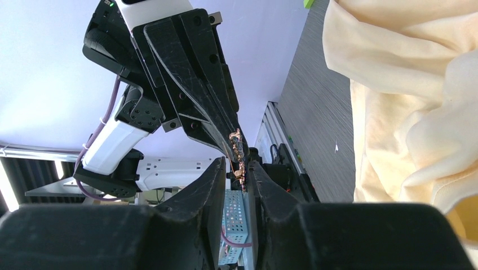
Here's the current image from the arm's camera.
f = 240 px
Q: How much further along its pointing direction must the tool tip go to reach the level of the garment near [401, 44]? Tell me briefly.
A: Something like 136 mm.
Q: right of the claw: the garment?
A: yes
